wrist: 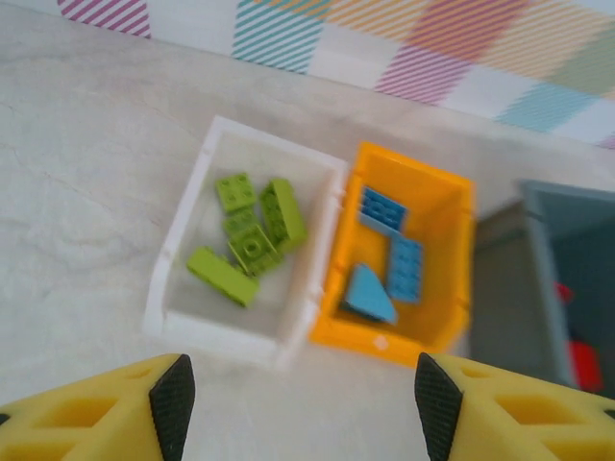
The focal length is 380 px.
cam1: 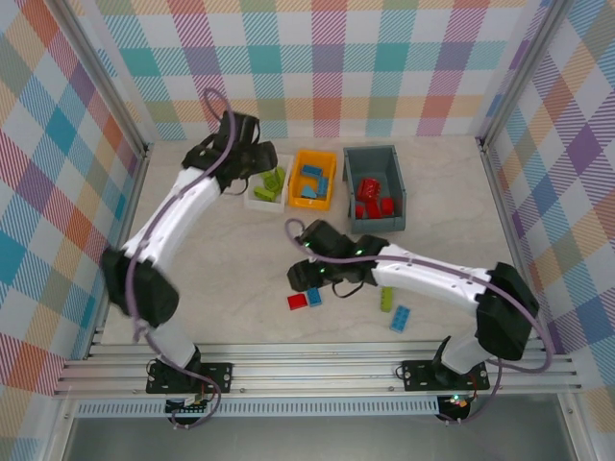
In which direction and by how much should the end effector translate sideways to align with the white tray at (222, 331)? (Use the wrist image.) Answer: Left by 6.2 centimetres.
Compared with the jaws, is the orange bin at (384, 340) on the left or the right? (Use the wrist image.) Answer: Right.
